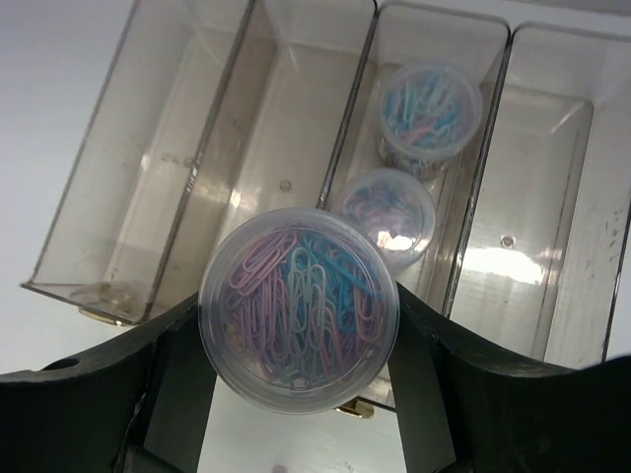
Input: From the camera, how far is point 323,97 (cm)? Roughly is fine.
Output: About 29cm.
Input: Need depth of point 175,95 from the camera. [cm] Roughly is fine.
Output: About 31cm.
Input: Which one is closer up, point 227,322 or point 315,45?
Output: Point 227,322.
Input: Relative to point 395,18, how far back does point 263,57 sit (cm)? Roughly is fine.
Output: About 4cm.
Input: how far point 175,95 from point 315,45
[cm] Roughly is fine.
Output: About 12cm.
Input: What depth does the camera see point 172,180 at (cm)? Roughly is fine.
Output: About 30cm.
